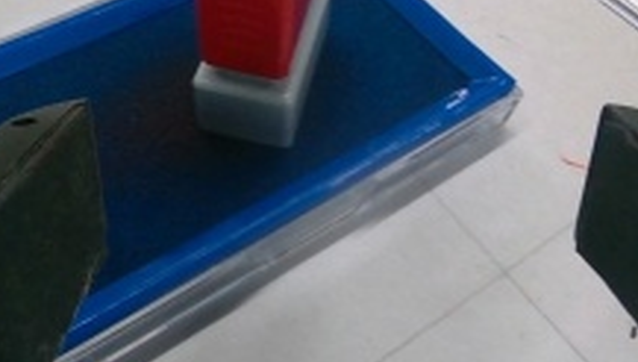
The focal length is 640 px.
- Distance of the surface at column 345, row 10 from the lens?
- 18.4 centimeters
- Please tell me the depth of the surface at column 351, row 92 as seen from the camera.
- 16.6 centimeters
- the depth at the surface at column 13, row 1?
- 19.5 centimeters
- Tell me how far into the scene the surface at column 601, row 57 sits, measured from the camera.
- 20.1 centimeters
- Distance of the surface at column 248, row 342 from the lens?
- 14.2 centimeters
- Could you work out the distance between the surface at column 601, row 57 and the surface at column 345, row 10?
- 8.2 centimeters
